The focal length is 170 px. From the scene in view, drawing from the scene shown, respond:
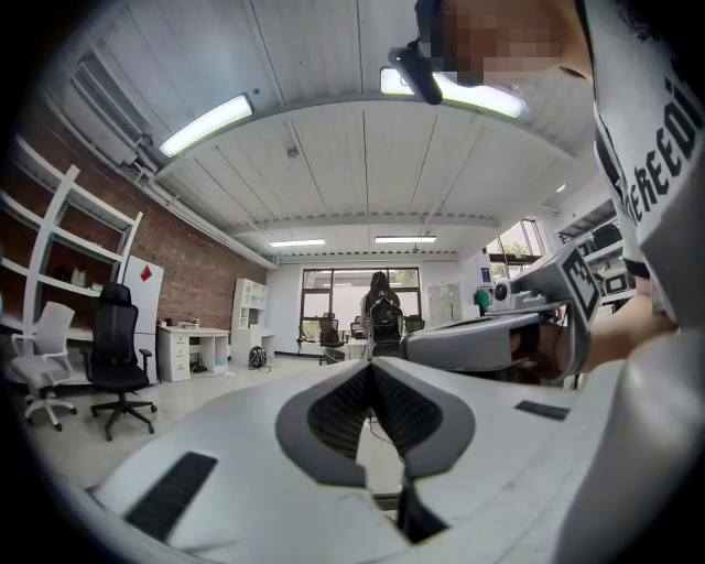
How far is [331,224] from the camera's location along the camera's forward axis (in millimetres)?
2663

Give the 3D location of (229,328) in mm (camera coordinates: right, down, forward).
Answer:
(-2696, 1046, 2739)

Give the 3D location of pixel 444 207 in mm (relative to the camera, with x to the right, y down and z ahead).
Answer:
(1303, -1120, 2411)

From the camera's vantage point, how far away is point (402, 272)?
4279mm

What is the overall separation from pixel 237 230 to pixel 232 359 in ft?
8.168

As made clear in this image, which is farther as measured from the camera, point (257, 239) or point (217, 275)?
point (257, 239)

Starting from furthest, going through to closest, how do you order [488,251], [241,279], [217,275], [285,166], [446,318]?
[488,251] > [446,318] > [241,279] > [217,275] > [285,166]

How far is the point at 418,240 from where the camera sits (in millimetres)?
2850

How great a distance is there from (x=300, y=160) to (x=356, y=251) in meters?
2.806

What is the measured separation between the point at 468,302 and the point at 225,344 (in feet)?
17.516

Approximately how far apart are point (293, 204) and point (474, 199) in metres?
2.780

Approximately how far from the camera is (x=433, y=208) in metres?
2.350

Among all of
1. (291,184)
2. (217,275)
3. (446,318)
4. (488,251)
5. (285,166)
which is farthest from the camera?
(488,251)

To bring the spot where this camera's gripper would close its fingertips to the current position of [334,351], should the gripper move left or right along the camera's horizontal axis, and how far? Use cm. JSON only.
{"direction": "left", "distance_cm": 36.3}

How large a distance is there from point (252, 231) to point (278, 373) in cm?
253.6

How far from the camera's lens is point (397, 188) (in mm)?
2072

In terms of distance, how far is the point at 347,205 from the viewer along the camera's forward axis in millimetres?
2442

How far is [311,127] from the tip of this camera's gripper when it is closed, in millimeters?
1870

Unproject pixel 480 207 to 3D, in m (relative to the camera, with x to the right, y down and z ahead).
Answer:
(1.945, -1.154, 2.304)

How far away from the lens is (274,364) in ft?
9.240

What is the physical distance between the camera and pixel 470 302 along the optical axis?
154.70 inches

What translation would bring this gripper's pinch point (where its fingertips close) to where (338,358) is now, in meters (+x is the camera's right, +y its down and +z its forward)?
(-0.296, 0.902, 1.704)

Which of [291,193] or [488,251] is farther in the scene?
[488,251]

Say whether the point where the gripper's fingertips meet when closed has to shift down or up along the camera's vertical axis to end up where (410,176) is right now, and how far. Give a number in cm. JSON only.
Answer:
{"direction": "up", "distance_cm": 129.9}

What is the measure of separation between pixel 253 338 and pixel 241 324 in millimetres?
433

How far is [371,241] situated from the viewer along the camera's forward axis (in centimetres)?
369.6

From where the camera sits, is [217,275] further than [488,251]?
No
